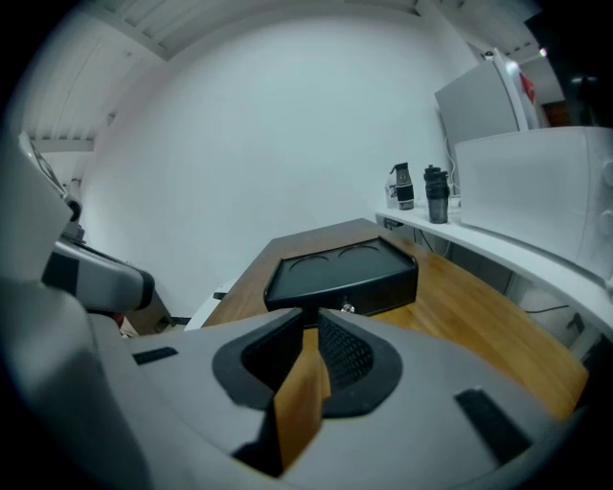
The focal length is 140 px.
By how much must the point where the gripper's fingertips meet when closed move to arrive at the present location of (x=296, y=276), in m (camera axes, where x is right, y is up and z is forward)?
(-0.014, -0.010, 0.150)

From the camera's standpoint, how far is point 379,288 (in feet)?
0.64

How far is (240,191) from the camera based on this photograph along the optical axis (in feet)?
2.69

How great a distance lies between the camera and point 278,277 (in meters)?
0.27

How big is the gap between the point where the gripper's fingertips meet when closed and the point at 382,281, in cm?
14.3

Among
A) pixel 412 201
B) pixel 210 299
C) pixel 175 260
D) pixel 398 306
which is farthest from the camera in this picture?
pixel 175 260

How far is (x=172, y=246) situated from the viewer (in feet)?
3.11

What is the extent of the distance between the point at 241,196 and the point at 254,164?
210 millimetres

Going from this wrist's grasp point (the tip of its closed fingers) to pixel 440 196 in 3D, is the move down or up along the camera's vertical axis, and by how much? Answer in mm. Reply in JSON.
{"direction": "up", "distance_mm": 199}

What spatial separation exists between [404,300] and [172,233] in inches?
56.51

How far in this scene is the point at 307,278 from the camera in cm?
24.2

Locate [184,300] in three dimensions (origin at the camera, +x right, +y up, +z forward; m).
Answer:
(-1.227, -0.588, 1.124)

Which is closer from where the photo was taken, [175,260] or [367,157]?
[367,157]

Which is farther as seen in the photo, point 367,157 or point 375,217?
point 375,217

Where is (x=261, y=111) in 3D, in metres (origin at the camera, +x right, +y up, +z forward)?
(-0.278, 0.768, 0.667)

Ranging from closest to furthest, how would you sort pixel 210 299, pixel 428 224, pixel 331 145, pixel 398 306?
pixel 398 306
pixel 428 224
pixel 331 145
pixel 210 299

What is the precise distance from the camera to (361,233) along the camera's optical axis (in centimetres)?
60.7

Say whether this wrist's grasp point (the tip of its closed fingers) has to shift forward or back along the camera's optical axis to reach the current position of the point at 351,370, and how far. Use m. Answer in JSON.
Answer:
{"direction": "back", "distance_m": 0.037}

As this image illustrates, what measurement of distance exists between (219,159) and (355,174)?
33.00 inches

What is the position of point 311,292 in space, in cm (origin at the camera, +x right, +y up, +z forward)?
(0.5, -7.4, 20.2)

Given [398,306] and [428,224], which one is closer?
[398,306]

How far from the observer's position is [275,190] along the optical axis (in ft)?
2.68

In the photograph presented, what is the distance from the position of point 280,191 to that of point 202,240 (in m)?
0.68

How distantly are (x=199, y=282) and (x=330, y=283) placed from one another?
130.1cm

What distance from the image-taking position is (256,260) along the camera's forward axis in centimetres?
60.0

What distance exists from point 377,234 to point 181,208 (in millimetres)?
1257

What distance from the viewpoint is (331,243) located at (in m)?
0.57
